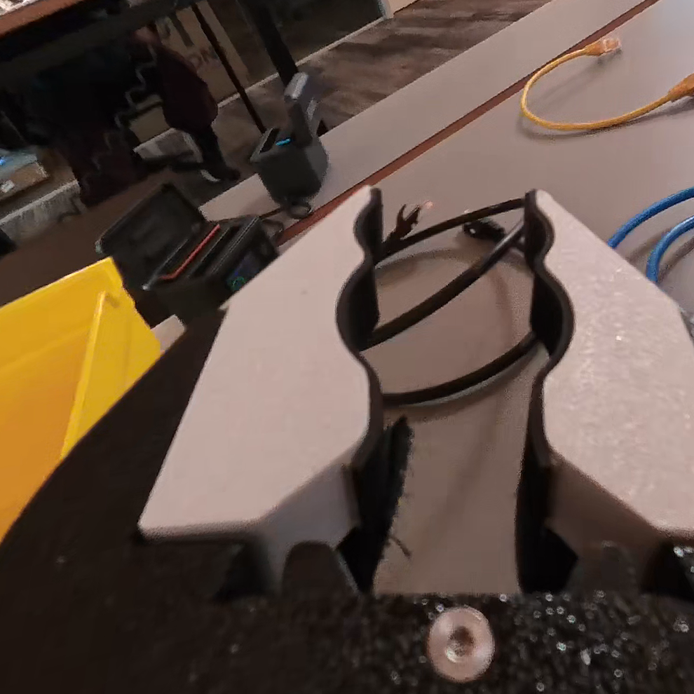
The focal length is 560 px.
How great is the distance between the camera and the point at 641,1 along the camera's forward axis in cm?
53.2

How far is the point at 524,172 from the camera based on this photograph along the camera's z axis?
15.40 inches

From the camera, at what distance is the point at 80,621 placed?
0.07 m

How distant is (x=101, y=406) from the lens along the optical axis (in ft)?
0.76

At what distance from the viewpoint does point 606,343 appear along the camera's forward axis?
8.2 centimetres

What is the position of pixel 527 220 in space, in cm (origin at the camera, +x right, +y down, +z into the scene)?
(4.2, -3.0, 12.1)

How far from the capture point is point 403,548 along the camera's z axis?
24.0 centimetres

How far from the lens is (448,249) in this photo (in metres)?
0.37

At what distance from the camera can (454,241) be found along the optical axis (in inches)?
14.52

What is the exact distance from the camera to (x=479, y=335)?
29.9 centimetres
